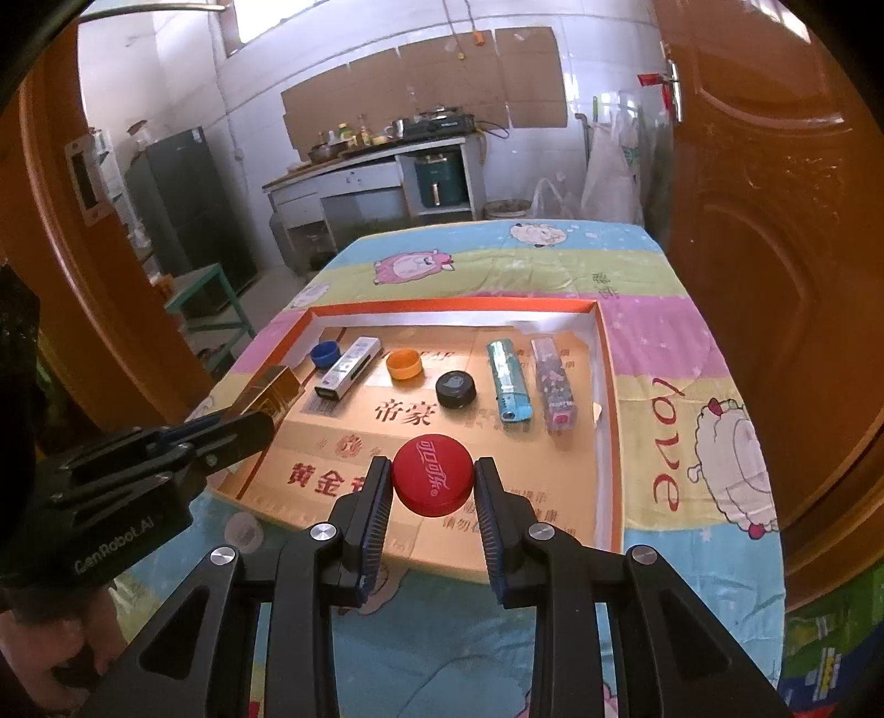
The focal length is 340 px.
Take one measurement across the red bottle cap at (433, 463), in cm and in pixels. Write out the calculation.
True span ~ 3.1 cm
Opposite edges: (433, 433), (433, 517)
Span in pixels = 517 - 433 = 84 px
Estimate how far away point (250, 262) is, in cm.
248.0
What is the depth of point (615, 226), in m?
0.474
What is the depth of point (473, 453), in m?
0.220
